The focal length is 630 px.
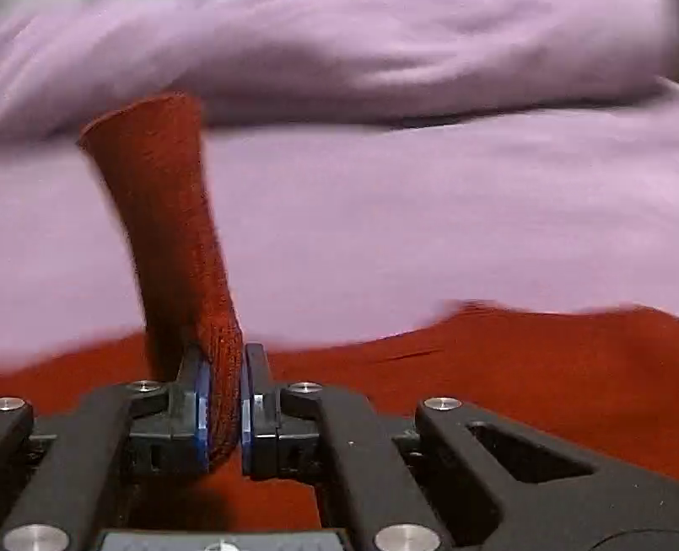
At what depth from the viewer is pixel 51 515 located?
0.06 m

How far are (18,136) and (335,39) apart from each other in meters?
0.44

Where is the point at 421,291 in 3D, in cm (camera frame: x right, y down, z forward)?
(5.3, 1.0, 40.7)

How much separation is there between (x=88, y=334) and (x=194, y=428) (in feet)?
1.03

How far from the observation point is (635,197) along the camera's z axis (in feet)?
1.65

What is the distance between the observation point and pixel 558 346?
0.33 meters

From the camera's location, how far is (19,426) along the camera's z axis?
0.08m

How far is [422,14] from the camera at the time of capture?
0.76 meters

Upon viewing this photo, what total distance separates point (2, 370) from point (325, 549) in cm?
34.1

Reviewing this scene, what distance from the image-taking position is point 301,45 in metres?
0.70

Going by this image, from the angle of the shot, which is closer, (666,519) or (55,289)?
(666,519)

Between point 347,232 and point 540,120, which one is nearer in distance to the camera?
point 347,232

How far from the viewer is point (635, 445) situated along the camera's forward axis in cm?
26.1

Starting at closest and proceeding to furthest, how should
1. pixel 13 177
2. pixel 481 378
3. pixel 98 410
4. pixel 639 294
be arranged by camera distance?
pixel 98 410 < pixel 481 378 < pixel 639 294 < pixel 13 177

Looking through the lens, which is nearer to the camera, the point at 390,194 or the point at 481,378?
the point at 481,378

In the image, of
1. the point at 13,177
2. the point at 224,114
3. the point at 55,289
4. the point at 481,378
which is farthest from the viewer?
the point at 224,114

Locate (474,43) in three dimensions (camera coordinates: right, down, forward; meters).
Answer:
(0.177, -0.282, 0.736)

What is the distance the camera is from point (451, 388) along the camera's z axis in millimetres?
312

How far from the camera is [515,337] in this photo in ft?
1.11

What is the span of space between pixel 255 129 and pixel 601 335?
1.742 ft

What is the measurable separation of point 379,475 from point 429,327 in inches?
11.58

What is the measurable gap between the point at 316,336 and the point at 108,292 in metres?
0.16

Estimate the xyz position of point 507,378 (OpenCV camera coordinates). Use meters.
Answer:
(0.087, 0.053, 0.313)
